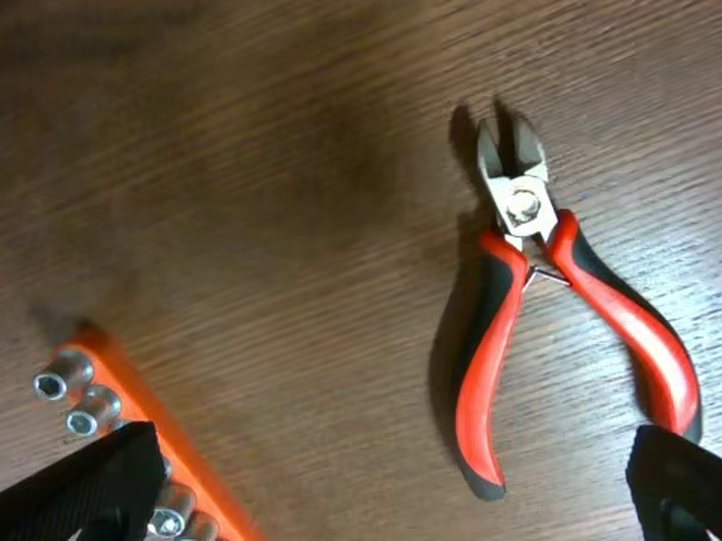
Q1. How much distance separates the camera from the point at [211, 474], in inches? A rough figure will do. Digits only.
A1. 6

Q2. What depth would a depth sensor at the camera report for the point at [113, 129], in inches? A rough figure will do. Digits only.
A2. 5

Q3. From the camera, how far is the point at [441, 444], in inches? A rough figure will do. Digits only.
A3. 6

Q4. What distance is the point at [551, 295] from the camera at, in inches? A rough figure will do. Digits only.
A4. 5

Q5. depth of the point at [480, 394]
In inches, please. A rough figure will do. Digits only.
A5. 5

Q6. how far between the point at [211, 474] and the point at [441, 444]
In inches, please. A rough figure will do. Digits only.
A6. 3

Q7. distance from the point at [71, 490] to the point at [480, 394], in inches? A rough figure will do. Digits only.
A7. 4

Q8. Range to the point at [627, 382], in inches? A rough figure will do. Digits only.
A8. 6

